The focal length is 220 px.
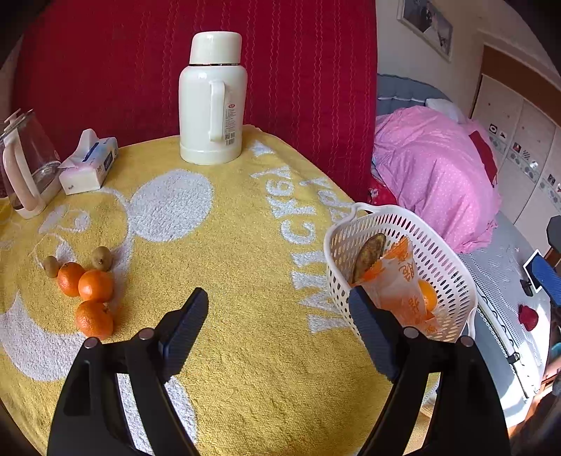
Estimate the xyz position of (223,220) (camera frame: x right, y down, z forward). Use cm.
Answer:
(-7.1, -1.4, 27.1)

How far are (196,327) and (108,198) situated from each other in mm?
300

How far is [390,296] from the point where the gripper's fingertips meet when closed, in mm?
84

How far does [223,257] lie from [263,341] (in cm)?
10.1

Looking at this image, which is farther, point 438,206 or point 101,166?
point 438,206

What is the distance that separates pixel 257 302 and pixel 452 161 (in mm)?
1074

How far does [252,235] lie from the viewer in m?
0.260

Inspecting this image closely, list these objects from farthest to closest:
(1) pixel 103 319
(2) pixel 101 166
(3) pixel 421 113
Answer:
(3) pixel 421 113 > (2) pixel 101 166 > (1) pixel 103 319

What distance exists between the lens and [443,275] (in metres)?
0.203

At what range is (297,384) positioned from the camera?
0.491 feet

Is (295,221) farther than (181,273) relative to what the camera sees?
Yes

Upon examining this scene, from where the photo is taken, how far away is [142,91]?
50.7 cm

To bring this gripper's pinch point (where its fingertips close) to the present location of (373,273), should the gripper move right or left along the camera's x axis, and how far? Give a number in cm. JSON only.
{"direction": "right", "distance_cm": 7.9}

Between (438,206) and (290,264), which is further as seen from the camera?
(438,206)

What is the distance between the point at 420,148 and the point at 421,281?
3.297ft

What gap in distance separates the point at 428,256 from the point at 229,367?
252 millimetres

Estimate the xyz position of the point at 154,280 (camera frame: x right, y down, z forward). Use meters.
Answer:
(-0.130, 0.051, 0.196)

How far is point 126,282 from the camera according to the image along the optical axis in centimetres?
18.5

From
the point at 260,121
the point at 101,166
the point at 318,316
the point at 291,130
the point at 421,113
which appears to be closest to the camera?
the point at 318,316

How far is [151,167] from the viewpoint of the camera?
33.4cm

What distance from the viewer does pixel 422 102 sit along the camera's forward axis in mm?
1245

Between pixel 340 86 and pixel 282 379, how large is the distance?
1047 millimetres

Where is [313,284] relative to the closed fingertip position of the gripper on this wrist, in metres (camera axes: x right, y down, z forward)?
(0.039, 0.022, 0.095)

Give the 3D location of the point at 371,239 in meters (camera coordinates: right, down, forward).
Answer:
(0.104, 0.008, 0.224)

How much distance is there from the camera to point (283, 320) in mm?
192

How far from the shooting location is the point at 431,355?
2.13 inches

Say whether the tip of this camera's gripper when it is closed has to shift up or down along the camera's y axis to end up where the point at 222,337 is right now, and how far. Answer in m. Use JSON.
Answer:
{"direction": "down", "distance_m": 0.060}
